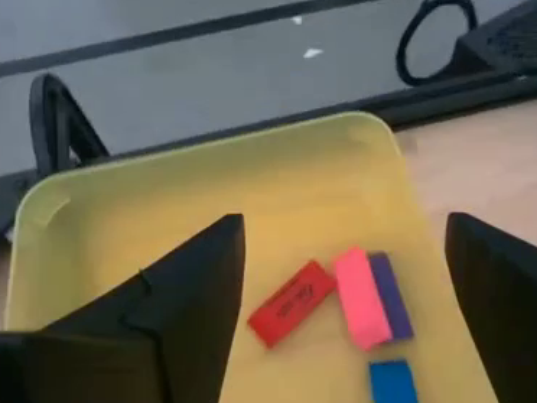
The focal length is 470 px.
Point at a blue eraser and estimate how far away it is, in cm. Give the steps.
Pixel: (390, 384)
Endpoints: (372, 389), (414, 385)
Apparent span = √((414 − 372)² + (389 − 385)²) = 42 px
True span ≈ 2.0 cm
Depth = focal length × true span / apparent span = 470 × 2.0 / 42 = 22.4 cm
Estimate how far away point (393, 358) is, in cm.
23.8
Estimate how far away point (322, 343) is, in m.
0.244
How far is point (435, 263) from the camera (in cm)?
25.7
